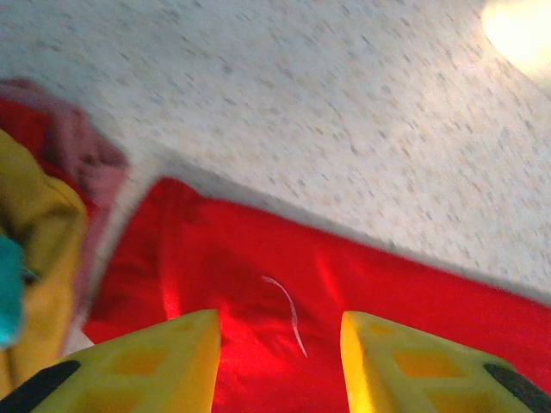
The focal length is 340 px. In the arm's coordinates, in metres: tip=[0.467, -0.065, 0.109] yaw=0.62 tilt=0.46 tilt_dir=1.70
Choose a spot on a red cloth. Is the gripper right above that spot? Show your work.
Red cloth: pixel (194, 253)
Going straight down, the gripper lands at: (244, 262)
Error right in the picture ~ -0.025 m
Error up in the picture ~ 0.007 m
Picture right, in the arm's axes = (cos(yaw), sin(yaw)) = (cos(0.62), sin(0.62)) = (0.814, 0.581)
Picture up, in the arm's axes = (-sin(yaw), cos(yaw)) = (-0.581, 0.814)
Move = error right * picture right + error up * picture up = -0.025 * (0.814, 0.581) + 0.007 * (-0.581, 0.814) = (-0.024, -0.009) m
Goal = tip + move = (0.467, -0.065) + (-0.024, -0.009) = (0.443, -0.074) m
Distance to move = sqrt((-0.024)**2 + (-0.009)**2) = 0.026 m
Lined up (within 0.02 m)? 0.026 >= 0.02, so no
